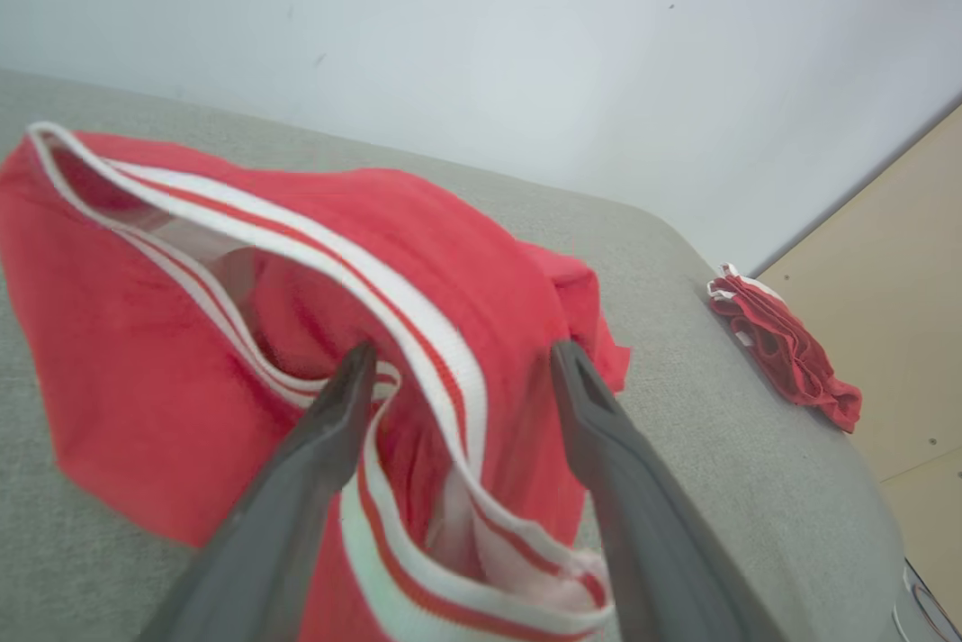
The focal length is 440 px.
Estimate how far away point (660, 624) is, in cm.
5.7
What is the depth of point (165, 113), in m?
0.281
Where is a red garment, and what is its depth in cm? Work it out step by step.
Position in the image: (770, 331)
Edge pixels: (762, 369), (806, 332)
Apparent size = √((806 − 762)² + (369 − 332)²) = 57 px
Physical size ≈ 4.8 cm
Depth = focal length × physical size ÷ apparent size = 440 × 4.8 ÷ 57 = 37.1 cm
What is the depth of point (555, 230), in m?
0.436
